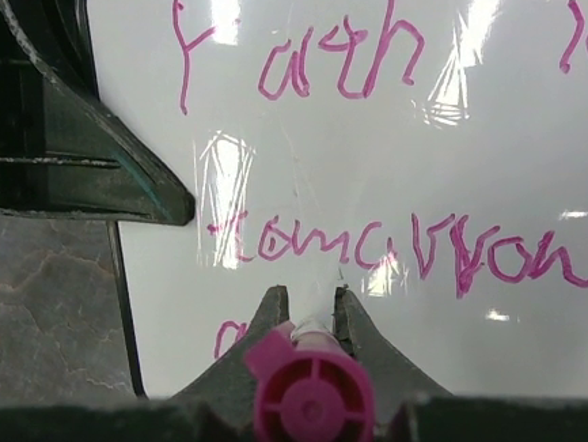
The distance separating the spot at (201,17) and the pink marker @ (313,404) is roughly 18.0 cm.
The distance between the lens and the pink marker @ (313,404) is 6.1 cm.
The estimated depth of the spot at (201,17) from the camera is 20.7 cm.
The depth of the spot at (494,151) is 17.9 cm.
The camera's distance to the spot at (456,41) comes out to 17.5 cm.
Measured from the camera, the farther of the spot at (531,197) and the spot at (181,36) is the spot at (181,36).
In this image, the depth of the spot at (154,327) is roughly 25.1 cm.
